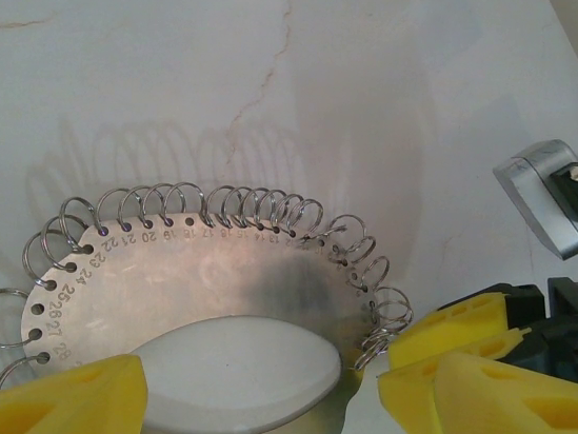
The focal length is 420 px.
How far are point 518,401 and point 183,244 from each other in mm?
153

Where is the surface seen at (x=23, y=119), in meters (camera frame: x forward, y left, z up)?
(0.175, 0.114, 0.042)

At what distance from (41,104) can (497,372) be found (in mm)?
197

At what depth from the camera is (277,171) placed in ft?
0.77

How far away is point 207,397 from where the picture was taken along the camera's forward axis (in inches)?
6.92

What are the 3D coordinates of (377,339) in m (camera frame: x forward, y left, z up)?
(0.229, -0.049, -0.068)

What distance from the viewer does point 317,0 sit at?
1.004ft

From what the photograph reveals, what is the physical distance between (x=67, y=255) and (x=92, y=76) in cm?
8.9

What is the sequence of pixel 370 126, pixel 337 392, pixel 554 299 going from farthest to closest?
pixel 370 126
pixel 337 392
pixel 554 299

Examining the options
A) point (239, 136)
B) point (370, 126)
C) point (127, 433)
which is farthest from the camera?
point (370, 126)

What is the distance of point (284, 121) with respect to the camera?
0.25 m

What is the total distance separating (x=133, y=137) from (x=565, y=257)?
0.19 metres

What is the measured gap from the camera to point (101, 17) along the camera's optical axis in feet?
0.69

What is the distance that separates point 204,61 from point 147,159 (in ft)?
0.24

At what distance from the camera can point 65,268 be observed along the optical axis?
16.3cm

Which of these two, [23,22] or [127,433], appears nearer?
[127,433]

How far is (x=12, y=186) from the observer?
0.16 m

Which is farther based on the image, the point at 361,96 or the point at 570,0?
the point at 570,0

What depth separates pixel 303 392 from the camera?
19.8 centimetres

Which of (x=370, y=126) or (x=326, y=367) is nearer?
(x=326, y=367)

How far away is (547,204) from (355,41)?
213 mm

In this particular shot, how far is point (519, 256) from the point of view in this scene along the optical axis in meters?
0.33

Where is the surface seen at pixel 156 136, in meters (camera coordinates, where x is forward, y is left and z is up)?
(0.204, 0.066, 0.040)
